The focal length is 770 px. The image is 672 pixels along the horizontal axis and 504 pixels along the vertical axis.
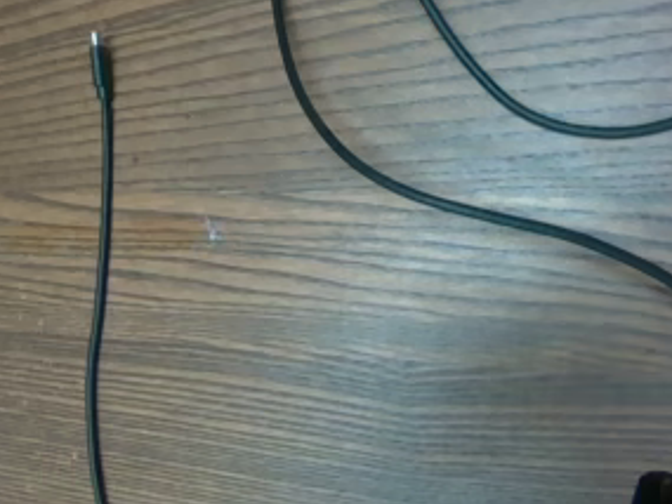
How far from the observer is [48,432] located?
38.2 centimetres

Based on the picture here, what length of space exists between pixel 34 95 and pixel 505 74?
23.6 cm

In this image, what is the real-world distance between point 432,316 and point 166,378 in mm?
131

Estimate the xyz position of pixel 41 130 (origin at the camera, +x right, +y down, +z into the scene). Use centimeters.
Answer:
(-15.4, -6.3, 38.4)

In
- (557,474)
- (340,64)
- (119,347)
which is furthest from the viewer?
(119,347)

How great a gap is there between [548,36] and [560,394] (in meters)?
0.147

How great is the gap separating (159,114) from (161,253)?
0.068m

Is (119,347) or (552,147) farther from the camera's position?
(119,347)

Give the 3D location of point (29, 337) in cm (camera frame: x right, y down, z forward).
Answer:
(-16.0, 4.5, 38.5)

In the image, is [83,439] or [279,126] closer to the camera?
[279,126]

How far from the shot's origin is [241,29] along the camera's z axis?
14.02 inches

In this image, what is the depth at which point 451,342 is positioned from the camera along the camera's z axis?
0.332 meters

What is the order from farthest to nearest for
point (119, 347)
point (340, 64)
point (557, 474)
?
point (119, 347) > point (340, 64) > point (557, 474)

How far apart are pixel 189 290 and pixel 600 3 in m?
0.218

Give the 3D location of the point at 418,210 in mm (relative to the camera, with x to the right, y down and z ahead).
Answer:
(35, -18, 336)

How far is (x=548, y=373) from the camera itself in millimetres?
323

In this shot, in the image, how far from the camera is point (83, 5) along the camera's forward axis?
0.378m

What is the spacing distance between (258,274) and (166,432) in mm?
90

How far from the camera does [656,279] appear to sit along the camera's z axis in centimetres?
31.3

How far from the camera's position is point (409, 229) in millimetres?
337

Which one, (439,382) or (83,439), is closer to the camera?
(439,382)

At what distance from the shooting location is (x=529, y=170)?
32.5 cm

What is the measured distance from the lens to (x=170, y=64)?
36.5 centimetres
